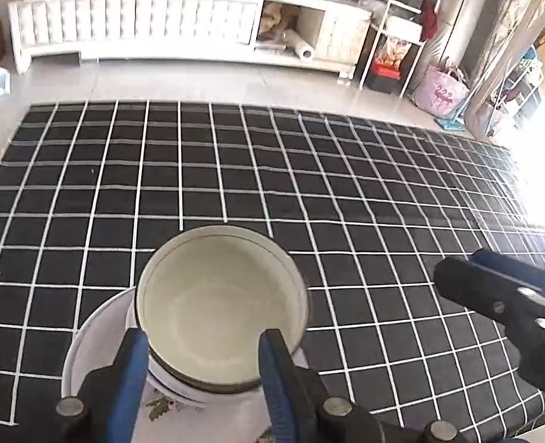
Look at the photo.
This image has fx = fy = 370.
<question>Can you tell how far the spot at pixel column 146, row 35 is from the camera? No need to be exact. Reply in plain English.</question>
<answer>Depth: 1.44 m.</answer>
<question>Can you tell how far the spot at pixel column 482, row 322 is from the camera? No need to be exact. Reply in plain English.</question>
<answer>Depth: 0.40 m.</answer>
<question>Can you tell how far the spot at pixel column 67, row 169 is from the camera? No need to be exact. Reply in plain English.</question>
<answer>Depth: 0.40 m.</answer>
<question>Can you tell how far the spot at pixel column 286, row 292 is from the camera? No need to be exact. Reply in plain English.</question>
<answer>Depth: 0.21 m.</answer>
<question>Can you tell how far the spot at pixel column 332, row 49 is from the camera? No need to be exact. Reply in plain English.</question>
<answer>Depth: 1.77 m.</answer>
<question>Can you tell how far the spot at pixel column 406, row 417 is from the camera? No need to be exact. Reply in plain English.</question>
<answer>Depth: 0.30 m.</answer>
